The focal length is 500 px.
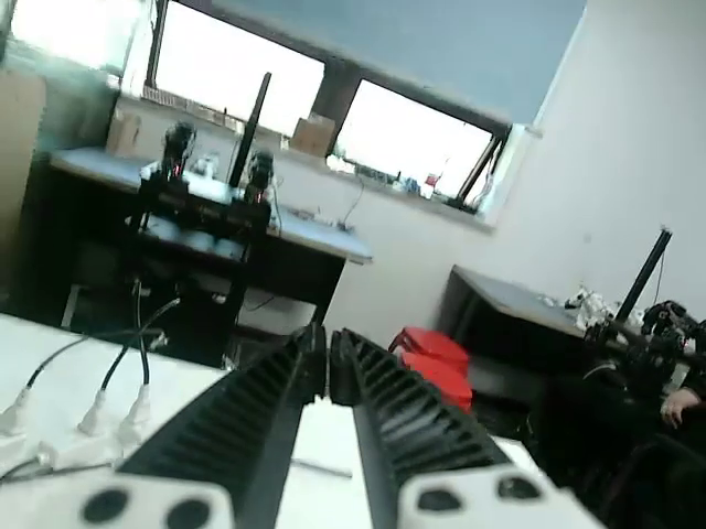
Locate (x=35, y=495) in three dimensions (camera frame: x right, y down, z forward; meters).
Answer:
(-0.246, 0.189, 0.396)

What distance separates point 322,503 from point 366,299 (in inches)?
62.09

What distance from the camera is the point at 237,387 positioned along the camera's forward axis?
0.330 ft

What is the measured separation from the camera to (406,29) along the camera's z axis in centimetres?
175.6

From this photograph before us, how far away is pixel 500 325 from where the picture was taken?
1947 millimetres

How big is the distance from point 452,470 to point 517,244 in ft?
6.782

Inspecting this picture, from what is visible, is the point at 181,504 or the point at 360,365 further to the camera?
the point at 360,365

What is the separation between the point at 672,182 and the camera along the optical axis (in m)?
2.012

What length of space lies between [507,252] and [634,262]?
0.546 m

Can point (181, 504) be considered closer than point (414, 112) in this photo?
Yes

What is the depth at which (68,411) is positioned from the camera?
19.47 inches

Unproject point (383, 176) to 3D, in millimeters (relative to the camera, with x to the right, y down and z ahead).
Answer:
(142, -311, 1927)

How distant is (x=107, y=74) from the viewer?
5.360ft

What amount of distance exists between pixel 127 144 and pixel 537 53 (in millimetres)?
1521

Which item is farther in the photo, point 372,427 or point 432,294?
point 432,294

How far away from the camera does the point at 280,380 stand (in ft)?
0.344

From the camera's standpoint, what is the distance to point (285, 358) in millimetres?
111

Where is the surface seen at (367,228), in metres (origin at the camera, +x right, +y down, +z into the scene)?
(0.084, -0.114, 1.966)

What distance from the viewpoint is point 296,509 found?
0.460m

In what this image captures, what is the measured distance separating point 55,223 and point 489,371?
1.667 meters

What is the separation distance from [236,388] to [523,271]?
6.898ft

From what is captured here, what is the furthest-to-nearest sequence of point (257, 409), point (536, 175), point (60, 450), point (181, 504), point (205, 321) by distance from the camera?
point (536, 175)
point (205, 321)
point (60, 450)
point (257, 409)
point (181, 504)

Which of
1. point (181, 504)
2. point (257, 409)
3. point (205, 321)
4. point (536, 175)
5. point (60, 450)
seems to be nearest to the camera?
point (181, 504)
